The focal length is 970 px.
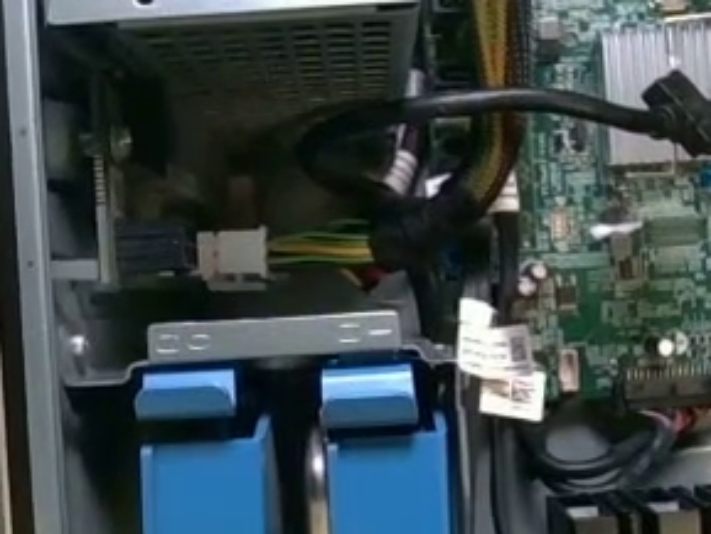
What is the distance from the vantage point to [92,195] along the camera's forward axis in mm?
186

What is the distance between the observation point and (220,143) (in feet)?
0.866

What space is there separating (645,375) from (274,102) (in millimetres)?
151

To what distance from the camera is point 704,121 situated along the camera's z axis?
24.7cm

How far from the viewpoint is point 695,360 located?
11.84 inches

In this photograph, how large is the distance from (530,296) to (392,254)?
7.9 cm

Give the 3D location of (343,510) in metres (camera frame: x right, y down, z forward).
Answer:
(-0.002, 0.042, 0.165)

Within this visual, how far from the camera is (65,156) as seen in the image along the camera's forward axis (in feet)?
0.590

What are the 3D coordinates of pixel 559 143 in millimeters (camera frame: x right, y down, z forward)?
(64, -39, 304)

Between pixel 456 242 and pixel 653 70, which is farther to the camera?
pixel 653 70

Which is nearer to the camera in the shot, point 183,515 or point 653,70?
point 183,515

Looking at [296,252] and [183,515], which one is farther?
[296,252]

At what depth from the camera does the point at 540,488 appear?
0.309 metres

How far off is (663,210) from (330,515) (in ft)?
0.594

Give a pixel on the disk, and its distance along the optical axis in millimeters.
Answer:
(389, 466), 165 millimeters

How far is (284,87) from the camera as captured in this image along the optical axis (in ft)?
0.686

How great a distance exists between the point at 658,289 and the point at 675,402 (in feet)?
0.117

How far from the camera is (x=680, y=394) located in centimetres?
29.7
